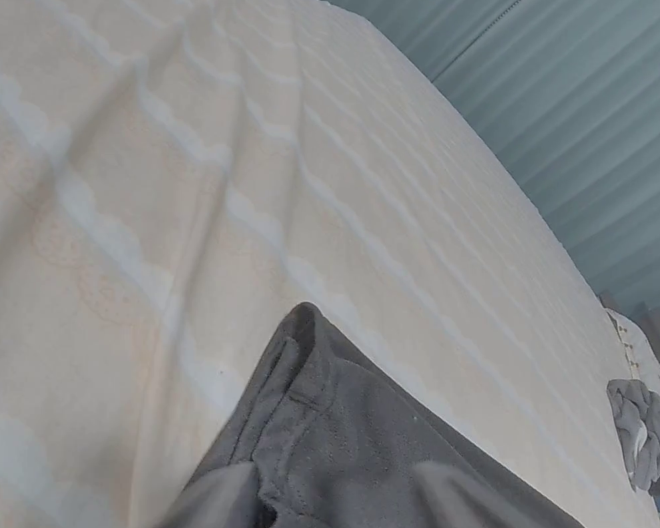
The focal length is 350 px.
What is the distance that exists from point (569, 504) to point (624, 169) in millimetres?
1542

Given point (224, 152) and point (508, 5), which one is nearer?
point (224, 152)

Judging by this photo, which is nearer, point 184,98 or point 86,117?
point 86,117

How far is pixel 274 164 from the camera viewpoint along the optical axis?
216mm

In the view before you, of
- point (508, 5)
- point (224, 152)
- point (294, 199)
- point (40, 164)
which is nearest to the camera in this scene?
point (40, 164)

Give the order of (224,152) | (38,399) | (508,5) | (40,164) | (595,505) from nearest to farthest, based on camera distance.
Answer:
(38,399)
(40,164)
(224,152)
(595,505)
(508,5)

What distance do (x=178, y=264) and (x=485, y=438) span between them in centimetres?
22.1

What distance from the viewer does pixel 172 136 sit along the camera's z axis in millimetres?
175

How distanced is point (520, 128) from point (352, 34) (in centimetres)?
97.9

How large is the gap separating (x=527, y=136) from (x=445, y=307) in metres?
1.415

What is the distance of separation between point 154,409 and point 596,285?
193.2cm

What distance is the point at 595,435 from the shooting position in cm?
37.7

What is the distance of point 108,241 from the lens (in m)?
0.122

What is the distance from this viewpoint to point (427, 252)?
0.296 meters

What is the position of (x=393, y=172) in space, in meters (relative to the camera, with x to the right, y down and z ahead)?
(0.064, -0.094, 0.344)

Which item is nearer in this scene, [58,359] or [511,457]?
[58,359]

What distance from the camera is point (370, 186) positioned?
29.3 cm

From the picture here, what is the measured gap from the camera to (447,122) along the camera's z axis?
0.766 meters

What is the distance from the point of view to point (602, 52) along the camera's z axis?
3.391 feet

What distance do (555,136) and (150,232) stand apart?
1.611 m

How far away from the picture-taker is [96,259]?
0.115 metres

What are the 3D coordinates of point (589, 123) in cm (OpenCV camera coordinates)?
(106.7, -60.4, 118.0)

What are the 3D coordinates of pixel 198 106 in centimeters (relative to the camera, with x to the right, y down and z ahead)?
(-8.2, -10.0, 20.1)
